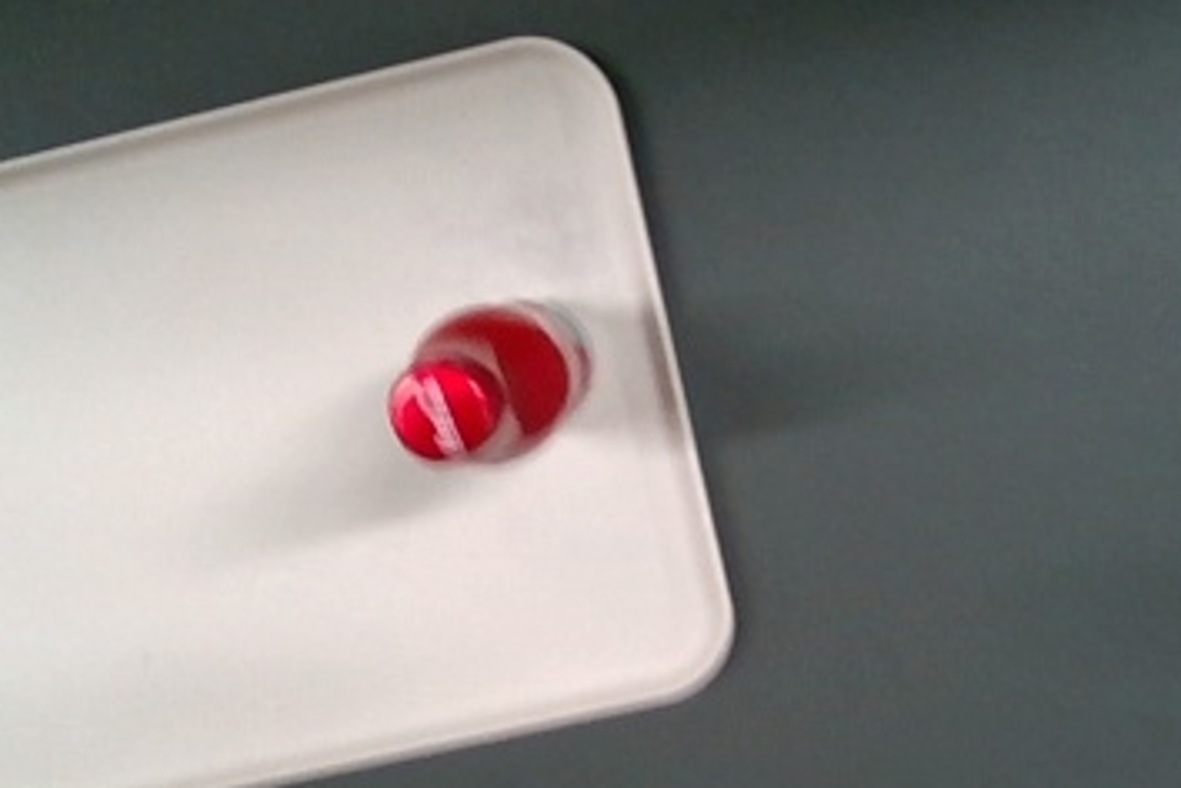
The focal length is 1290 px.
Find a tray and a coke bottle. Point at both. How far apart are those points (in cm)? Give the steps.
Tray: at (78, 532), depth ≈ 51.8 cm
Coke bottle: at (478, 392), depth ≈ 33.1 cm
Offset in the image plane ≈ 19.4 cm
Depth offset = 51.8 - 33.1 = 18.7 cm
Distance = √(offset in the image plane² + depth offset²) = √(19.4² + 18.7²) = 26.9 cm
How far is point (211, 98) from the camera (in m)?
0.494
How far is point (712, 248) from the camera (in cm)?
50.4
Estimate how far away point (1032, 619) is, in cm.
52.6
